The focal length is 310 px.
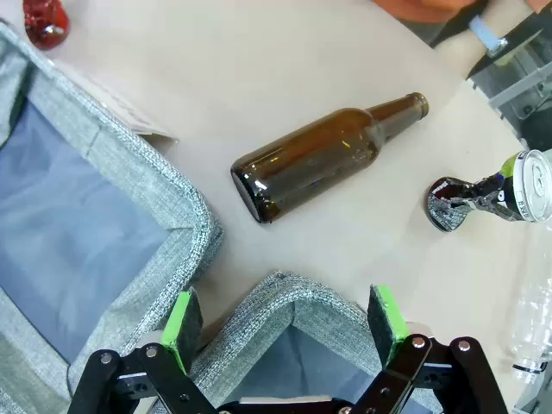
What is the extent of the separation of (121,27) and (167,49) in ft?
0.23

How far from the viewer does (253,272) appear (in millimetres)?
253

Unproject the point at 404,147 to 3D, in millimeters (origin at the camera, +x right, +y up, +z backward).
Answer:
(128, 66, -290)

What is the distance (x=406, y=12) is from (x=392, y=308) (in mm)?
380

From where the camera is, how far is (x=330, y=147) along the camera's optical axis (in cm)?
22.7

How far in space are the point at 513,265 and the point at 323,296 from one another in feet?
0.94

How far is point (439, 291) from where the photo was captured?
275 millimetres

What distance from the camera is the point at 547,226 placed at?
0.31m

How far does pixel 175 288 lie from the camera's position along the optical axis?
146 millimetres

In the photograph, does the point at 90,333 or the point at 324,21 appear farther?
the point at 324,21

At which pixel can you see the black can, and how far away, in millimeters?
(483, 201), 210 millimeters

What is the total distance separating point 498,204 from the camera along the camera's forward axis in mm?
193

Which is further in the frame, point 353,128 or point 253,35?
point 253,35

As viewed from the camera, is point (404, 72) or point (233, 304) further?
point (404, 72)

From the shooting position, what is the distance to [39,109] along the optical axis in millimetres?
229

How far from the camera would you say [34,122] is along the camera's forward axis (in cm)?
23.3

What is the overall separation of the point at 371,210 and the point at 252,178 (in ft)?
0.40

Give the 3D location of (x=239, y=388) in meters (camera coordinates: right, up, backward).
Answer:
(-0.030, -0.142, -0.224)
